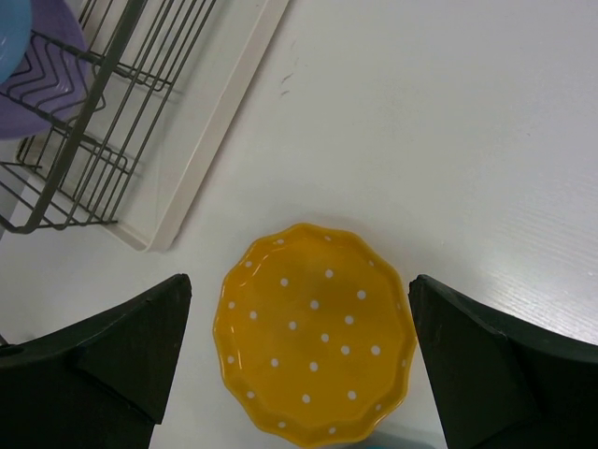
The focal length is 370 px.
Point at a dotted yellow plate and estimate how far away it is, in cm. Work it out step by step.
Location: (314, 332)
Edges: (216, 317), (412, 356)
Size in pixels = √((412 - 216)² + (356 - 317)²) = 200 px
Actual size ≈ 19.0 cm
Distance = focal length · actual size / size in pixels = 370 · 19.0 / 200 = 35.1 cm
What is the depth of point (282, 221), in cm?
37.8
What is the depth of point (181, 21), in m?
0.445
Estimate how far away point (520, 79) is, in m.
0.313
